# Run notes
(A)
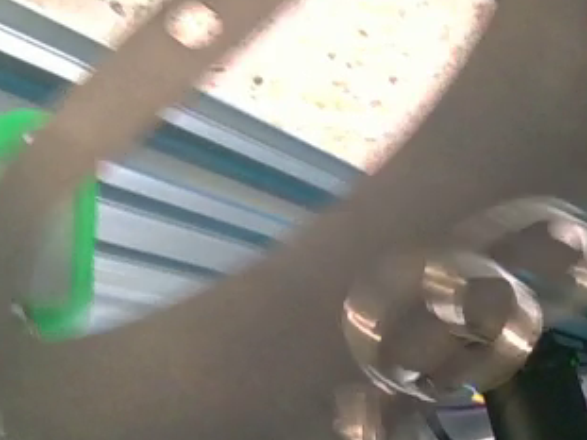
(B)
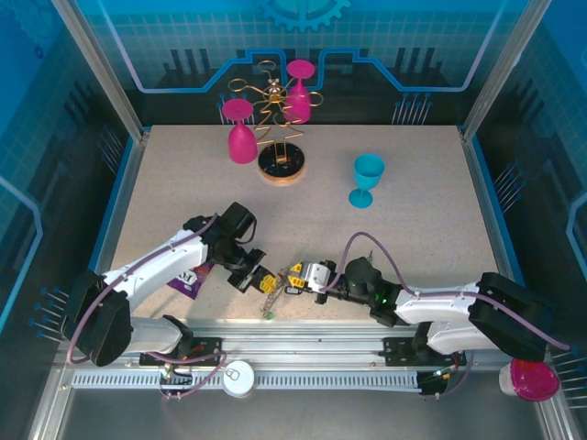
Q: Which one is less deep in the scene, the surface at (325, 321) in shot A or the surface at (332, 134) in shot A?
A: the surface at (325, 321) in shot A
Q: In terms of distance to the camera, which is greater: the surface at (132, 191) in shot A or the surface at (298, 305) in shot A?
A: the surface at (132, 191) in shot A
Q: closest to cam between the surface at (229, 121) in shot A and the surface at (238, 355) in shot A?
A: the surface at (238, 355) in shot A
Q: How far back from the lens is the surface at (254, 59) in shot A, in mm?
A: 177 mm
